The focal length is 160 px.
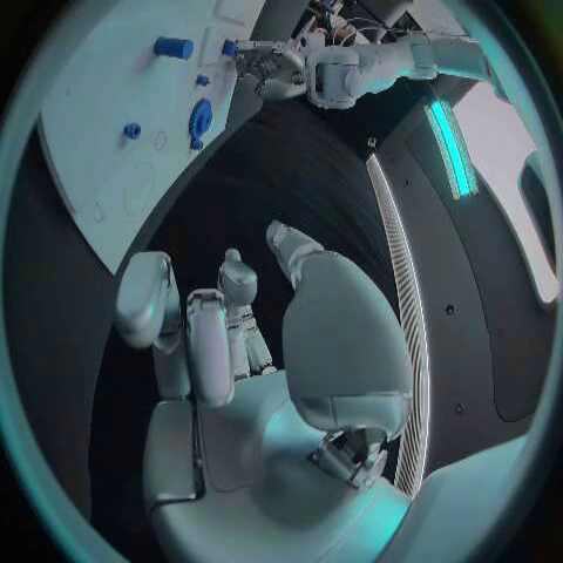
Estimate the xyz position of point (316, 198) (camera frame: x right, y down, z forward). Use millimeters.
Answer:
(280, -474, 1043)

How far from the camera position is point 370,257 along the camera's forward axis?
1174mm

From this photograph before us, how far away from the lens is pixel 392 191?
5.099 ft

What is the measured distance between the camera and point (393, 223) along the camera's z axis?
144.1 cm

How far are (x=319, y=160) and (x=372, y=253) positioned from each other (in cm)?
84.1

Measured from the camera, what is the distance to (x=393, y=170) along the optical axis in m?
1.600

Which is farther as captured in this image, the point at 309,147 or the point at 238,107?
the point at 309,147

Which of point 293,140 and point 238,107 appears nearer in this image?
point 238,107

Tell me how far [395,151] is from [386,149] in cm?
24.7

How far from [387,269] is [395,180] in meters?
1.100

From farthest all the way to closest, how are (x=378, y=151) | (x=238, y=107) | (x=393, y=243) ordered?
(x=378, y=151) > (x=393, y=243) > (x=238, y=107)

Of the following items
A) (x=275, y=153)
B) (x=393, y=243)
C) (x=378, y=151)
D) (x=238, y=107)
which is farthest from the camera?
(x=378, y=151)

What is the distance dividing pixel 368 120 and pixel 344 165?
1.250m

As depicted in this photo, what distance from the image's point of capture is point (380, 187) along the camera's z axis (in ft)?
5.785

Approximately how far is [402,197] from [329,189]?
42.14 inches

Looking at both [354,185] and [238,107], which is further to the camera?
[354,185]

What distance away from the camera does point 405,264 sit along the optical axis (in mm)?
1200

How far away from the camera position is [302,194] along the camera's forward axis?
0.986 m

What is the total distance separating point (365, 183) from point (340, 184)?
0.757m

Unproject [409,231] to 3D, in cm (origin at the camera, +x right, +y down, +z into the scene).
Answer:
(134.4, -41.1, 123.1)

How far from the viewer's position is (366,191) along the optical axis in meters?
1.650

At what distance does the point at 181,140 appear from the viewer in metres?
0.199

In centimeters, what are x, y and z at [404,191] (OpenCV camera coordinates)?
(150.0, -85.6, 138.8)
